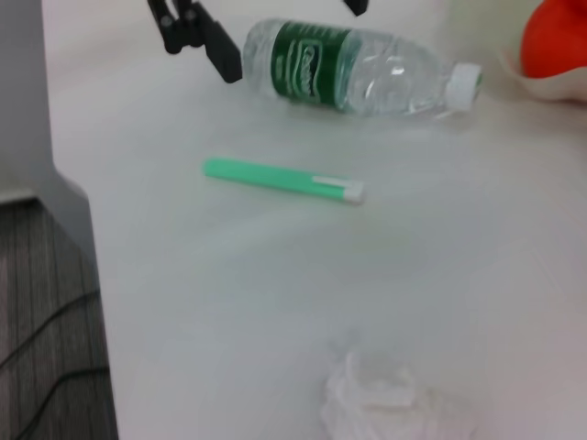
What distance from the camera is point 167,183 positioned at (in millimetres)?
426

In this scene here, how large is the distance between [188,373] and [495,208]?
218 millimetres

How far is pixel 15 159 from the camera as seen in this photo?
0.913m

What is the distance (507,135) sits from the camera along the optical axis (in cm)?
40.1

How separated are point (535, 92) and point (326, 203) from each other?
0.170 metres

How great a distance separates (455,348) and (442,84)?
7.31 inches

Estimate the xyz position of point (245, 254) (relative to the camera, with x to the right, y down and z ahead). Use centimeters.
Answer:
(-3.7, 2.2, 37.0)

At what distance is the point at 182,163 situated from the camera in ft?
1.436

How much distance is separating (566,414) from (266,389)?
0.504 feet

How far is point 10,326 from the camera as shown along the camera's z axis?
4.134 feet

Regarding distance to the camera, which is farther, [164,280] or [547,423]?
[164,280]

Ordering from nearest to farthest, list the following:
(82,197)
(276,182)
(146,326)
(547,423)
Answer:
(547,423) < (146,326) < (276,182) < (82,197)

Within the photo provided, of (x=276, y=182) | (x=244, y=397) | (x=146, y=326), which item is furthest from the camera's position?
(x=276, y=182)

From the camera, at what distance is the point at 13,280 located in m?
1.344

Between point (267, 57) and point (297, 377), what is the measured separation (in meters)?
0.241

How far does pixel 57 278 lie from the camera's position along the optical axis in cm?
132.5

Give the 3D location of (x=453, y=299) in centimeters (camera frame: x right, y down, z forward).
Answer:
(9.0, 4.6, 32.6)

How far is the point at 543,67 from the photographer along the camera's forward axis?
0.400 meters

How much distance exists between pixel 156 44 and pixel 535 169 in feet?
1.233

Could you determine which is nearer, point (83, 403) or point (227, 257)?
point (227, 257)

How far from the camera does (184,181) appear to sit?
0.424m

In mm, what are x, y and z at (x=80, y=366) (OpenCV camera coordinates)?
(-458, 302, 1170)

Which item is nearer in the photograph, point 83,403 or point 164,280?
point 164,280
